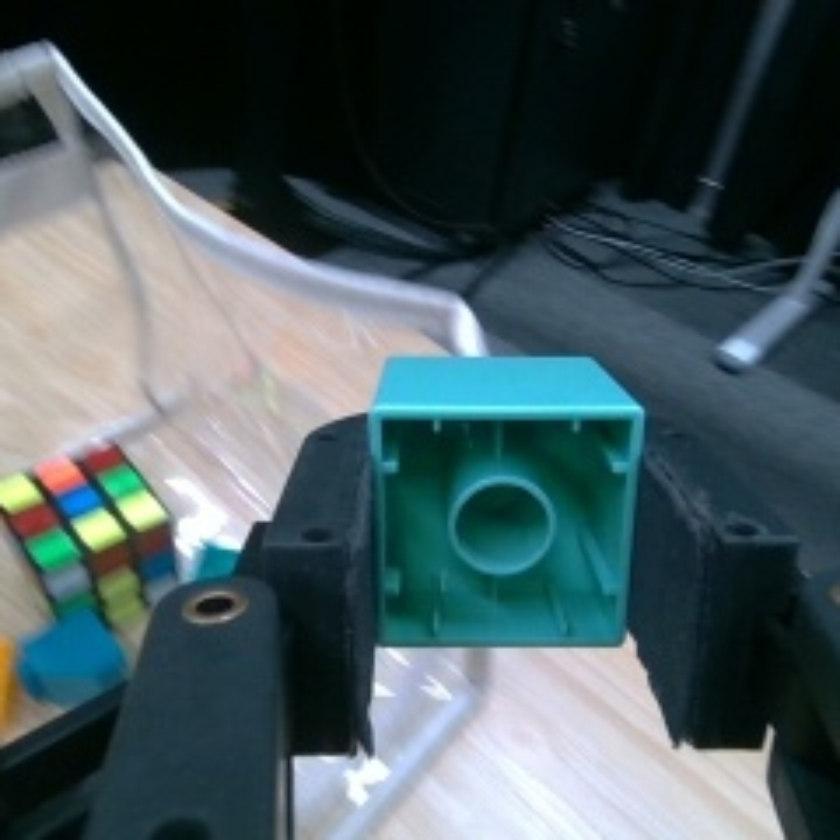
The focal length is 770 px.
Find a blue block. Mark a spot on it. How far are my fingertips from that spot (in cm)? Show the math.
Where the fingertips would meet: pixel (493, 464), depth ≈ 11.2 cm
Blue block: pixel (71, 663), depth ≈ 29.3 cm
Forward = object depth − fingertip depth = 29.3 − 11.2 = 18.1 cm
Right of the fingertips ≈ -14.9 cm
Down from the fingertips ≈ 8.8 cm
Distance = √(forward² + right² + down²) = √(18.1² + (-14.9)² + 8.8²) = 25.0 cm
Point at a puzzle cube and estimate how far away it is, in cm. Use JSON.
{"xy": [82, 509], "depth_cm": 31.4}
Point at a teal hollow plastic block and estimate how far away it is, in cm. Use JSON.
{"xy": [509, 435], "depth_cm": 9.5}
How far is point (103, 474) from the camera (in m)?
0.329
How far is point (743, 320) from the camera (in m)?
1.781
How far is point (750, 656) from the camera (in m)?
0.072
